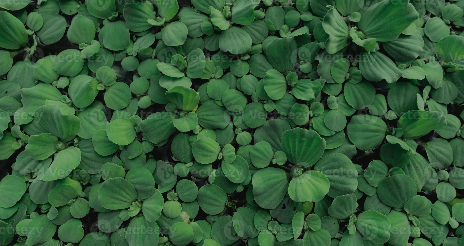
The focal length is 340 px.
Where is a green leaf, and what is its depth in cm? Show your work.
Pixel: (335, 31)
Edges: (332, 8), (337, 51)
Size in the image = √((337 − 332)² + (51 − 8)²) = 43 px
Physical size ≈ 5.3 cm
Distance from the camera = focal length × physical size ÷ size in the image = 340 × 5.3 ÷ 43 = 41.9 cm
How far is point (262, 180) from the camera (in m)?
0.407
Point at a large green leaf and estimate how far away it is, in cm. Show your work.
Pixel: (419, 123)
Edges: (398, 127), (445, 117)
Size in the image = √((445 − 398)² + (127 − 117)²) = 48 px
Physical size ≈ 5.7 cm
Distance from the camera = focal length × physical size ÷ size in the image = 340 × 5.7 ÷ 48 = 40.4 cm
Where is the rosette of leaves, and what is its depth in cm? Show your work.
Pixel: (299, 176)
Edges: (266, 207), (319, 137)
Size in the image = √((319 − 266)² + (207 − 137)²) = 88 px
Physical size ≈ 10.4 cm
Distance from the camera = focal length × physical size ÷ size in the image = 340 × 10.4 ÷ 88 = 40.2 cm
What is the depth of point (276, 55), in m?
0.431
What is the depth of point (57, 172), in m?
0.394
